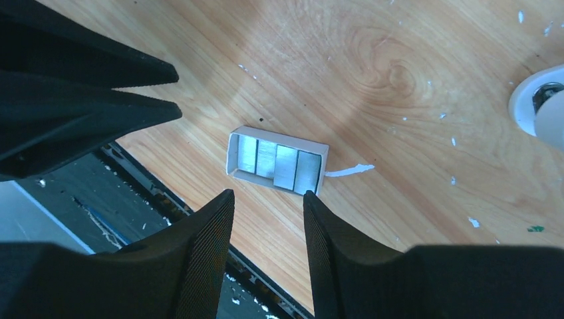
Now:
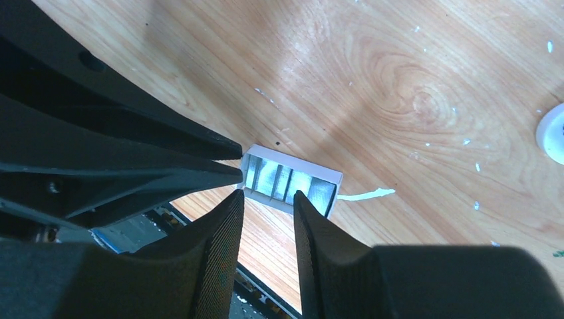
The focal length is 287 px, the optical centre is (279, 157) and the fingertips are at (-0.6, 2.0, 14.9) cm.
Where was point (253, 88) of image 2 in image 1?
[237, 64]
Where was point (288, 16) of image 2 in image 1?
out of view
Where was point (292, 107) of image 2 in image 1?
[274, 83]
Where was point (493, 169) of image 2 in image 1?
[468, 142]
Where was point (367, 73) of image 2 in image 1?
[345, 47]
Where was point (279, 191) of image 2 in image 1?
[263, 167]
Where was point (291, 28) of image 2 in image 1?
[271, 4]
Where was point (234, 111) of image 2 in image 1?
[220, 88]
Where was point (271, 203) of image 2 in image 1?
[255, 180]
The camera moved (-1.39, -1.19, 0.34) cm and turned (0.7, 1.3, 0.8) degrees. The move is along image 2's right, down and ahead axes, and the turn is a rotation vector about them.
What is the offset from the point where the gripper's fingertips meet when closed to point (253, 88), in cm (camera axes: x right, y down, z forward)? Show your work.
Match in image 1: (237, 64)
Lens distortion: small
Without the rotation = (237, 64) rotated by (-0.7, -1.3, -0.8) degrees = (229, 68)
Disparity in x = 229 - 253 = -24 px
Pixels from centre = 229 - 279 = -50 px
Depth = (focal length * move right - pixels from centre * move ahead) / disparity = (287 * (-1.39) - (-50) * 0.34) / (-24) = (-398.93 - (-17)) / (-24) = -381.93 / (-24) = 15.9 cm
Right of the camera = (x - centre x) * depth / focal length = (253 - 279) * 15.9 / 287 = -1.4 cm
Down from the camera = (y - centre y) * depth / focal length = (88 - 157) * 15.9 / 287 = -3.8 cm
Offset = (right, down, depth) - fingertips = (-1.4, -3.8, 15.9) - (-0.6, 2.0, 14.9) = (-0.8, -5.8, 1.0) cm
Between the fingers? no
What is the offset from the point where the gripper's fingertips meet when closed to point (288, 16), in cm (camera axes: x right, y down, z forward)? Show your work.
Match in image 1: out of view, so can't triangulate
Depth by eye: about 13.7 cm
Right of the camera = (x - centre x) * depth / focal length = (288 - 279) * 13.7 / 287 = 0.4 cm
Down from the camera = (y - centre y) * depth / focal length = (16 - 157) * 13.7 / 287 = -6.7 cm
Offset = (right, down, depth) - fingertips = (0.4, -6.7, 13.7) - (-0.6, 2.0, 14.9) = (1.0, -8.7, -1.2) cm
Between the fingers? no
